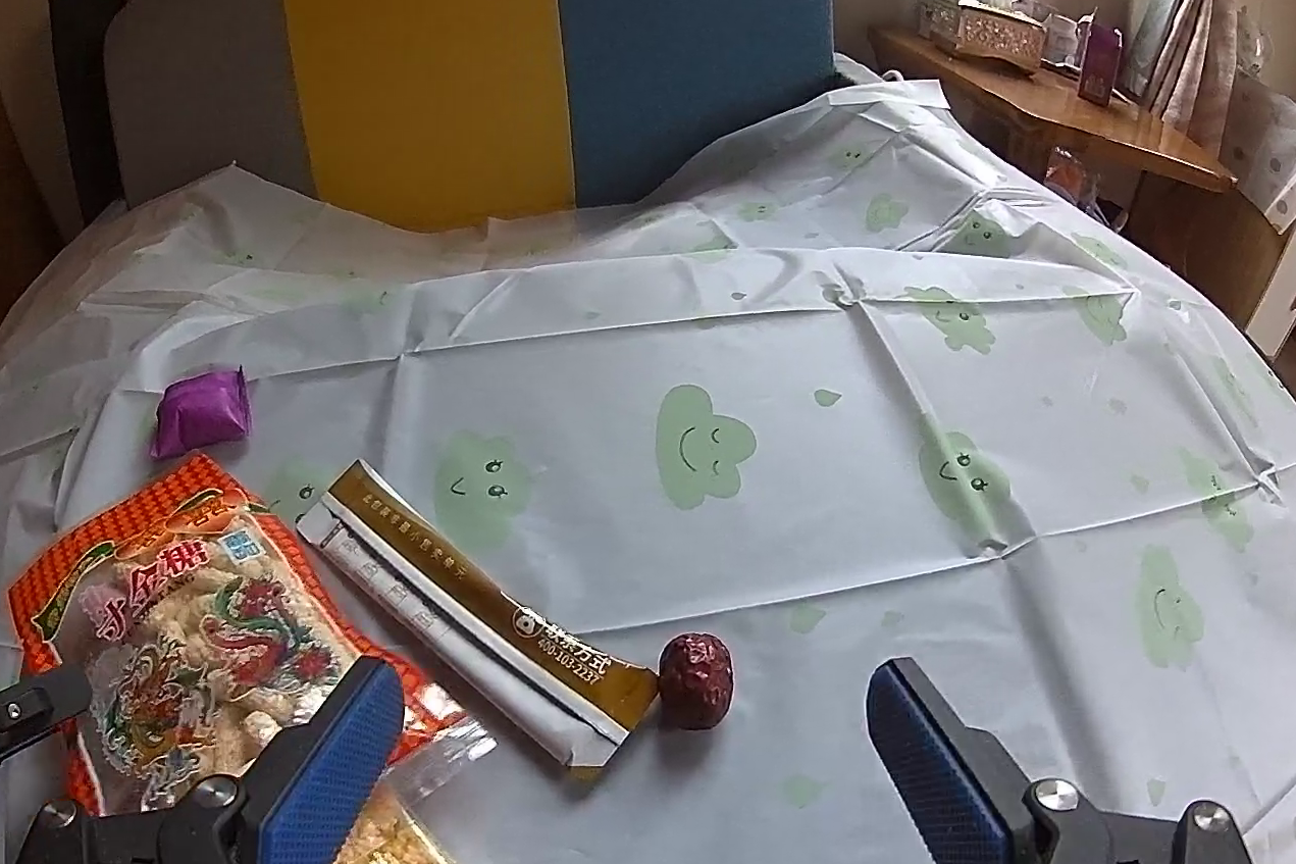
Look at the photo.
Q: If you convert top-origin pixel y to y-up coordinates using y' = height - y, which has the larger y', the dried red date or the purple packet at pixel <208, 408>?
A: the purple packet
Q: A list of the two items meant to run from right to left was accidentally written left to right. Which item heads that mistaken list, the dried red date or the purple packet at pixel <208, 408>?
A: the purple packet
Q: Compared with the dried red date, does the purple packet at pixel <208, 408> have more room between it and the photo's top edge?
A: no
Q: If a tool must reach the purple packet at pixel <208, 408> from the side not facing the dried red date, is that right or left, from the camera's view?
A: left
